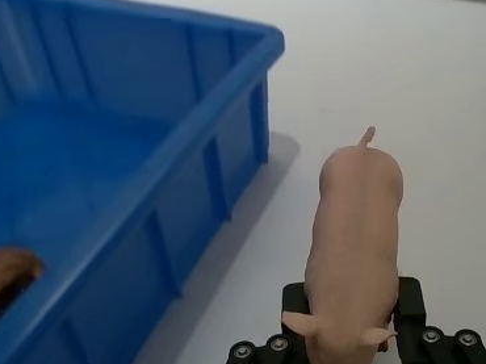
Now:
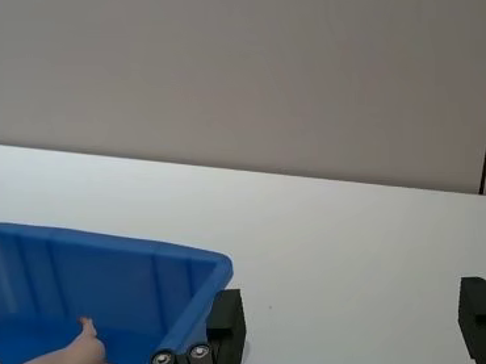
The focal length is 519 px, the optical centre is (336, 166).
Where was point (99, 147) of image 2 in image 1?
out of view
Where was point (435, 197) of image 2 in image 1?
out of view
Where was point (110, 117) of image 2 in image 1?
out of view
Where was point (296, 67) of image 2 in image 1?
out of view
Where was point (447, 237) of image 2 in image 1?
out of view
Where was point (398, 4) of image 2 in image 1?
out of view
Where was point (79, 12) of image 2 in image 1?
out of view
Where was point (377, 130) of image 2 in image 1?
out of view
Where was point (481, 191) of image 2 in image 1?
out of view
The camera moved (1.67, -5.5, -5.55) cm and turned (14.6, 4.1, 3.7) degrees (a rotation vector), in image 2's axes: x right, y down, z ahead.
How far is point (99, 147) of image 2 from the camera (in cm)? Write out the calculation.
In image 1: out of view, so can't triangulate
Depth ≈ 62.8 cm
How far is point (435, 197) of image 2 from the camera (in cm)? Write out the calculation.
In image 1: out of view, so can't triangulate
Depth ≈ 55.2 cm
